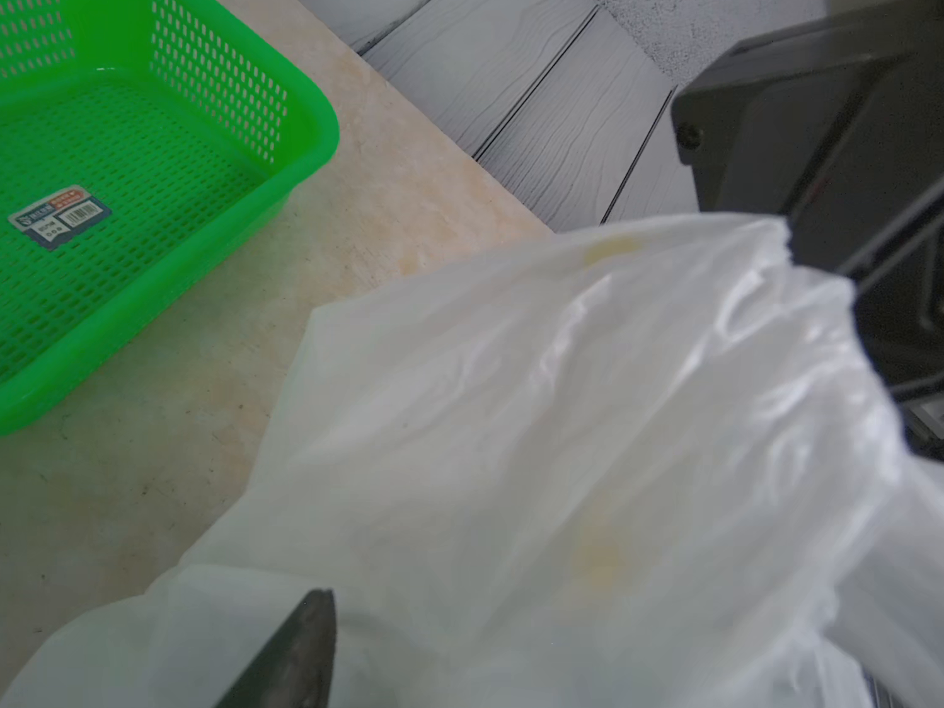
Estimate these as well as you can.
[INFO] the paper label distance along gripper axis: 10.7 in.
[INFO] the paper label in-plane end effector correction: Left by 11.5 in and up by 1.4 in.
